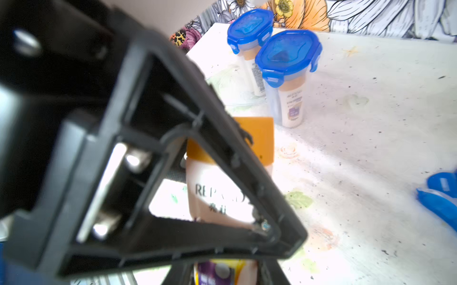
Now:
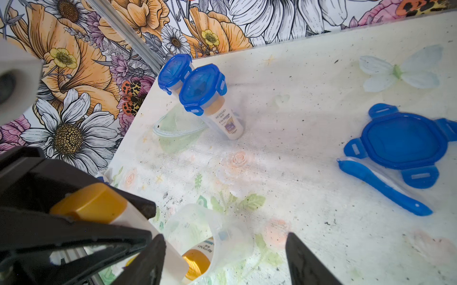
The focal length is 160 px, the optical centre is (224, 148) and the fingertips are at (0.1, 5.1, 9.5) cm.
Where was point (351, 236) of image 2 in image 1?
[413, 275]
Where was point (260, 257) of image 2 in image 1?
[293, 258]
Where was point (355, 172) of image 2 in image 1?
[439, 209]
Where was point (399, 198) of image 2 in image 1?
out of view
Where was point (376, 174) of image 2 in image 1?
out of view
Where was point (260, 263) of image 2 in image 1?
[292, 264]
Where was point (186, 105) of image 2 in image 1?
[265, 70]
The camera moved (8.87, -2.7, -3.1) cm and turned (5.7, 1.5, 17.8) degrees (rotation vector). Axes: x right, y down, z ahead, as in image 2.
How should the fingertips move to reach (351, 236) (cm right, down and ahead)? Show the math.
Match in image 1: (413, 275)
Lens distortion: small
Without the rotation = (413, 275) rotated by (-5.7, -1.5, -17.8) degrees = (448, 230)
Disparity in x = 448 - 351 = 97 px
Pixels from centre = 448 - 224 = 224 px
Depth = (focal length · move right - pixels from centre · move ahead) / disparity = (160 · 8.87 - 224 · (-3.1)) / 97 = (1419.2 - (-694.4)) / 97 = 2113.6 / 97 = 21.8 cm
Right of the camera ≈ 17.4 cm
Down from the camera ≈ 11.2 cm
From the fingertips = (right, down, depth) - fingertips = (17.4, 11.2, 21.8) - (0.1, 5.1, 9.5) = (17.3, 6.1, 12.3) cm
Between the fingers? no
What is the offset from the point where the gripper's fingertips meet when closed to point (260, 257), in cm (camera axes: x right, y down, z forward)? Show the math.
Match in image 1: (293, 258)
Lens distortion: small
Without the rotation = (293, 258) rotated by (-5.7, -1.5, -17.8) degrees = (327, 253)
Disparity in x = 327 - 260 = 67 px
Pixels from centre = 327 - 224 = 103 px
Depth = (focal length · move right - pixels from centre · move ahead) / disparity = (160 · 8.87 - 103 · (-3.1)) / 67 = (1419.2 - (-319.3)) / 67 = 1738.5 / 67 = 25.9 cm
Right of the camera ≈ 5.9 cm
Down from the camera ≈ 16.3 cm
From the fingertips = (right, down, depth) - fingertips = (5.9, 16.3, 25.9) - (0.1, 5.1, 9.5) = (5.8, 11.2, 16.4) cm
Between the fingers? no
